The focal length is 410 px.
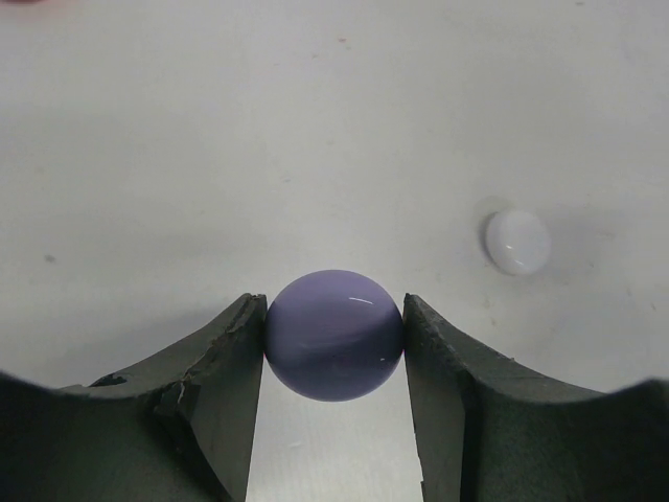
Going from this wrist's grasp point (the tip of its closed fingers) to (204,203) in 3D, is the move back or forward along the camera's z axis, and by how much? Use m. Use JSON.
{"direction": "forward", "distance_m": 0.088}

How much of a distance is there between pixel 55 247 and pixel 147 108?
0.309 ft

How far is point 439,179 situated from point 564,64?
20.2cm

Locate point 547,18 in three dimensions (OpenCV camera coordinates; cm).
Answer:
(20.2, -22.6, 38.6)

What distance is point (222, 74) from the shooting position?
10.24 inches

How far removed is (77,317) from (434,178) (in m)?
0.238

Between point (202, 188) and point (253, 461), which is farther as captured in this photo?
point (202, 188)

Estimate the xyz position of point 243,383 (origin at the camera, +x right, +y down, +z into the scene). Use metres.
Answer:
(-0.025, 0.035, 0.111)

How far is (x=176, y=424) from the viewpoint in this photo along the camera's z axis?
68 millimetres

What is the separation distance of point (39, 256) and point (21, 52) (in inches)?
4.54

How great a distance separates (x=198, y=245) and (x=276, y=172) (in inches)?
2.64

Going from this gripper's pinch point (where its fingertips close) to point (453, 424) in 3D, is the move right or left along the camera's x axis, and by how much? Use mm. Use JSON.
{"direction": "right", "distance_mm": 24}

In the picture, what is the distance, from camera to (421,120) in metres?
0.306

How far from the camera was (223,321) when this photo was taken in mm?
113

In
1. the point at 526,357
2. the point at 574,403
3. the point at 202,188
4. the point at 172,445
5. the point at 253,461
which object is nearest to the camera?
the point at 574,403

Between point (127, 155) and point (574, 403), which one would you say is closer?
point (574, 403)

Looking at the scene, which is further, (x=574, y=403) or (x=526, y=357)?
(x=526, y=357)

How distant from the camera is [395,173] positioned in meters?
0.287

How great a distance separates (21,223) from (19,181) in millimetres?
22

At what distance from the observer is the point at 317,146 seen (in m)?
0.271

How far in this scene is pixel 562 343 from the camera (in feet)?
0.996

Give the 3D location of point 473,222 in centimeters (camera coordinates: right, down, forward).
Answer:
(10.1, -2.4, 30.1)

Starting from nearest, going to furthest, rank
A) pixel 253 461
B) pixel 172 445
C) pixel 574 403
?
pixel 574 403 < pixel 172 445 < pixel 253 461

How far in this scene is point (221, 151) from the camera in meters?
0.248

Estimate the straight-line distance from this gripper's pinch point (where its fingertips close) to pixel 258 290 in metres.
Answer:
0.098

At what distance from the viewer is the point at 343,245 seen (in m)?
0.261

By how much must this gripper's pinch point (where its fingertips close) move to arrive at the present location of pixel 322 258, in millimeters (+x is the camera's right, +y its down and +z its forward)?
(-8, -16, 105)
